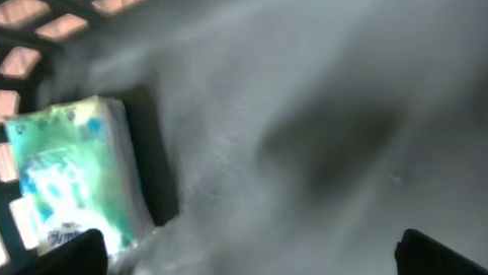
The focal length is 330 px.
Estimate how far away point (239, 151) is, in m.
0.161
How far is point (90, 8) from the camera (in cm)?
14.5
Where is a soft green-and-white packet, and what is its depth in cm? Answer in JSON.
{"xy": [75, 179], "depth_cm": 14.5}
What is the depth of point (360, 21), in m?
0.144
